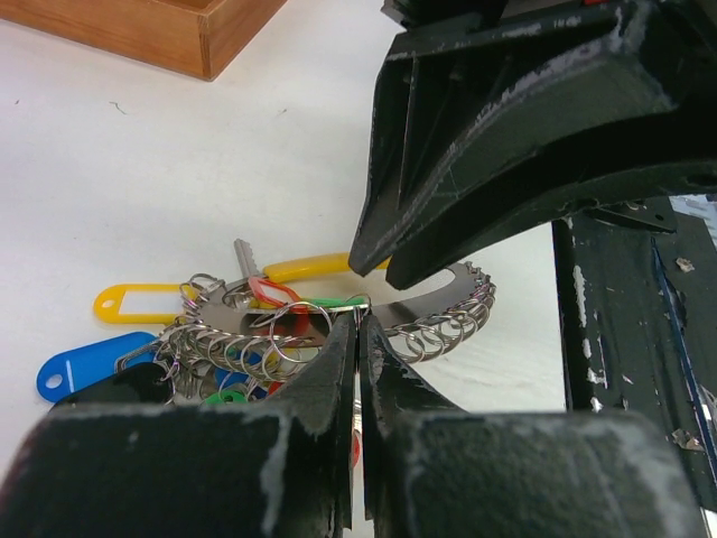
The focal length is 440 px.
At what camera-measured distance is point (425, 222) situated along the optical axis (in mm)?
140

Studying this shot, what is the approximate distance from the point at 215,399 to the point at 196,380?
0.039 feet

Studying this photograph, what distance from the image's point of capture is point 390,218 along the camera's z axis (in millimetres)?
152

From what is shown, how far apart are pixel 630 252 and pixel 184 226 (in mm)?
286

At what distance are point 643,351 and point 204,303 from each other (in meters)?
0.238

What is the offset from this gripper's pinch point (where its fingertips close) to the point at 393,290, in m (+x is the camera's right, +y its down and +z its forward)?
(0.018, -0.007, 0.093)

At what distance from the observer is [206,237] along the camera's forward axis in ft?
0.789

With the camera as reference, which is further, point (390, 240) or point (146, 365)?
point (146, 365)

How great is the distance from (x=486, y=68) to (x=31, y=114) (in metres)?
0.291

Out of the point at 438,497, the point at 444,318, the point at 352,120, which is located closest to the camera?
the point at 438,497

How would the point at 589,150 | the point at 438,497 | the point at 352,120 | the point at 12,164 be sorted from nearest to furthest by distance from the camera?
the point at 438,497 < the point at 589,150 < the point at 12,164 < the point at 352,120

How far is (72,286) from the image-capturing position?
0.209m

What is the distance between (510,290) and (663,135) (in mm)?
161

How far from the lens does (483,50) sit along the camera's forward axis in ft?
0.356

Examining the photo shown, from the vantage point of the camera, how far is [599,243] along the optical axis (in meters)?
0.295

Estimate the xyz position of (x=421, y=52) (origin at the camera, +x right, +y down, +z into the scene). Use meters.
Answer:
(0.017, -0.064, 0.129)

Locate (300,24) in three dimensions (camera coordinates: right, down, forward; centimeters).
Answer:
(-6.1, -22.8, 40.6)

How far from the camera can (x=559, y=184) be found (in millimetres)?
124

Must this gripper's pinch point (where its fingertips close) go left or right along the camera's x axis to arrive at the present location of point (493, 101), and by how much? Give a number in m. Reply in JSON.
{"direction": "right", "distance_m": 0.032}

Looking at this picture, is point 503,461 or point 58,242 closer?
point 503,461

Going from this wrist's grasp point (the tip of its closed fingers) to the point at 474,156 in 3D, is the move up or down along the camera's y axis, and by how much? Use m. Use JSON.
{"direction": "up", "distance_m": 0.048}

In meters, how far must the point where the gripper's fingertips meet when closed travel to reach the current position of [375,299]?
0.087

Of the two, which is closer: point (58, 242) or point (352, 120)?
point (58, 242)

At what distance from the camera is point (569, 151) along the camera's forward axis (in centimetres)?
12.2

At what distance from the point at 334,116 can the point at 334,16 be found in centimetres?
16.6

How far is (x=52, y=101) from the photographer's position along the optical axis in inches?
11.11

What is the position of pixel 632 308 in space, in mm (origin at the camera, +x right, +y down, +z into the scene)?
(163, 25, 265)
